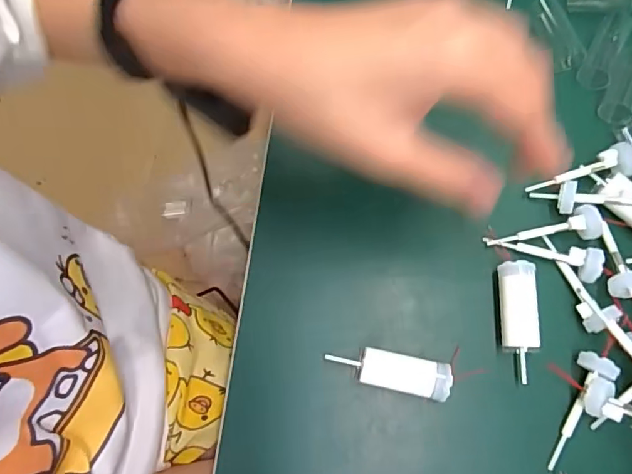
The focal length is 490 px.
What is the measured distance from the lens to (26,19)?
0.912ft

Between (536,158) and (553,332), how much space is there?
12.2cm

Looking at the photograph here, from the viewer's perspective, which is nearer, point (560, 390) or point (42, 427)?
point (560, 390)

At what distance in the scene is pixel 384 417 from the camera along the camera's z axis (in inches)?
10.82

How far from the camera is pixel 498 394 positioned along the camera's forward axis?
27.6 cm

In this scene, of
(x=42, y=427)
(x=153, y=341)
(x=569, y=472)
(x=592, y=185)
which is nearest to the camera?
(x=569, y=472)

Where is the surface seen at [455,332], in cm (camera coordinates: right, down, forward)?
(8.3, 5.7, 29.0)

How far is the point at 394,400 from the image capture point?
27.8cm

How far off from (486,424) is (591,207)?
0.145 m

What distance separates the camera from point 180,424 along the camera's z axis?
0.456m

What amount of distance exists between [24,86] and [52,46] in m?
0.540

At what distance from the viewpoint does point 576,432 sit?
27.0cm

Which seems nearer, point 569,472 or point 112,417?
point 569,472

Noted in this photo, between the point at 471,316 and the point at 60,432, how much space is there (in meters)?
0.291

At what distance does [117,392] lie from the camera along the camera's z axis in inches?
14.45

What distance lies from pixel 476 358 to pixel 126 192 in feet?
2.473

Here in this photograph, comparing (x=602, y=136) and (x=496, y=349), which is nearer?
(x=496, y=349)

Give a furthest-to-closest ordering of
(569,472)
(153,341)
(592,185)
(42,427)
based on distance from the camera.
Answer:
(153,341) → (42,427) → (592,185) → (569,472)

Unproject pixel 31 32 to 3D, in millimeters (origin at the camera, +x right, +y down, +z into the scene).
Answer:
(-162, -117, 284)

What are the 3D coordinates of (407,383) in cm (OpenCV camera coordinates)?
(5.1, 8.2, 27.2)

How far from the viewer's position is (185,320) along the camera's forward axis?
485 millimetres

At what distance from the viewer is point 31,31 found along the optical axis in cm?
28.4

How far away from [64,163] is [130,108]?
5.95 inches
